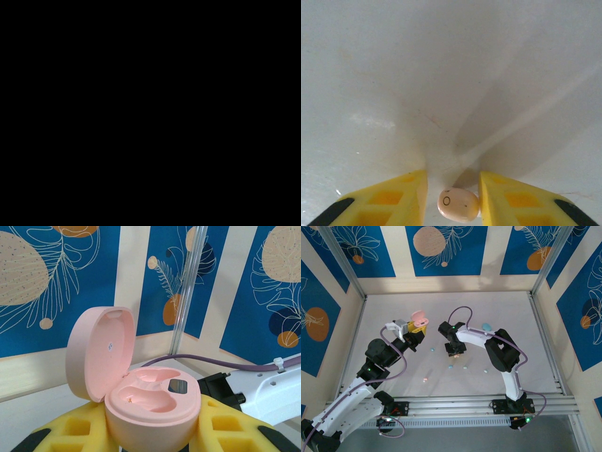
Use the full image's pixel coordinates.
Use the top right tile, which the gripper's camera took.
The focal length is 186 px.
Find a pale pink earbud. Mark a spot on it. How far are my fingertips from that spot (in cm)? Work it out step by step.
Where the fingertips would meet: pixel (453, 179), depth ≈ 9.4 cm
Pale pink earbud: pixel (458, 204), depth ≈ 8.7 cm
Ahead = object depth - fingertip depth = 8.7 - 9.4 = -0.7 cm
Right of the fingertips ≈ 0.3 cm
Down from the fingertips ≈ 1.0 cm
Distance = √(ahead² + right² + down²) = √((-0.7)² + 0.3² + 1.0²) = 1.3 cm
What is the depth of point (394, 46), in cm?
7.2
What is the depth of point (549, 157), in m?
0.091
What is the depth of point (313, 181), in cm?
10.2
